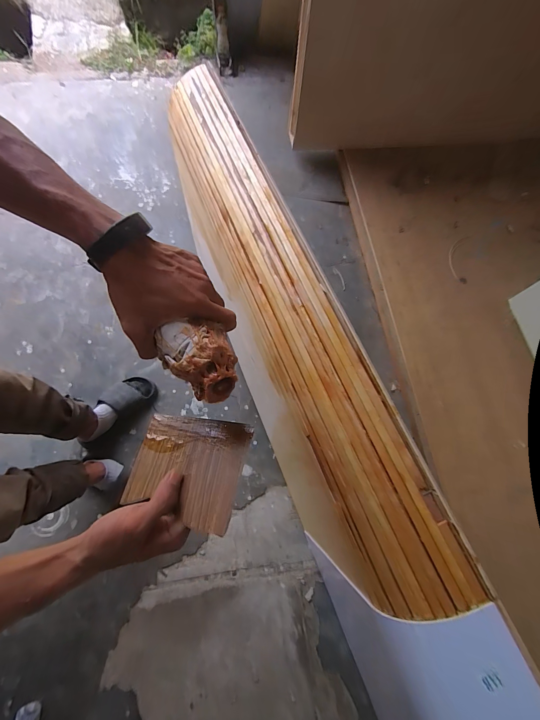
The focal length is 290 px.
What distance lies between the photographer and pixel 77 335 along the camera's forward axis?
3.522 feet

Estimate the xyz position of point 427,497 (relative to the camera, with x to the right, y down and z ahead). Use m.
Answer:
(0.201, 0.176, 0.376)

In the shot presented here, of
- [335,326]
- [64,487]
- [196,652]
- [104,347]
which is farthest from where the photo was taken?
[104,347]

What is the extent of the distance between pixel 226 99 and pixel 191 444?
68.7 cm

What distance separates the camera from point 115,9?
5.423ft

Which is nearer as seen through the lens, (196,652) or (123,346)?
(196,652)

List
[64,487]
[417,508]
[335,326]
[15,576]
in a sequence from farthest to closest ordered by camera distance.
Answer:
[64,487], [335,326], [417,508], [15,576]

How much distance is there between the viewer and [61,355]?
41.71 inches

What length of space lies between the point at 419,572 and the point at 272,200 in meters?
0.60

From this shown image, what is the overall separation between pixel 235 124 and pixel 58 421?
0.79 metres

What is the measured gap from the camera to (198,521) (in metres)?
0.30

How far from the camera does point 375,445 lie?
0.40m

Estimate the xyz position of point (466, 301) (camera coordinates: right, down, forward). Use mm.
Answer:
(749, -223, 1120)

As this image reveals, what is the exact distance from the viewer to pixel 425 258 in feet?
3.79

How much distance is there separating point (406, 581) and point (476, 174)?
1688mm

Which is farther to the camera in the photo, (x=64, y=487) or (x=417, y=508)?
(x=64, y=487)

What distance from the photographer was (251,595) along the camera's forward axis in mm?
841

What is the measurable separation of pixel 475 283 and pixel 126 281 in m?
1.28

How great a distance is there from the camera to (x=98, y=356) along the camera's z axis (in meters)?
1.06

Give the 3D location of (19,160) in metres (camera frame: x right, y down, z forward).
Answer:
(-0.208, -0.166, 0.244)

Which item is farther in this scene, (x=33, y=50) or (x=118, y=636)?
(x=33, y=50)

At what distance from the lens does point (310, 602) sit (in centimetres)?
83.7

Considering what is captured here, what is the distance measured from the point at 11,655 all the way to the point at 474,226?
2075 millimetres
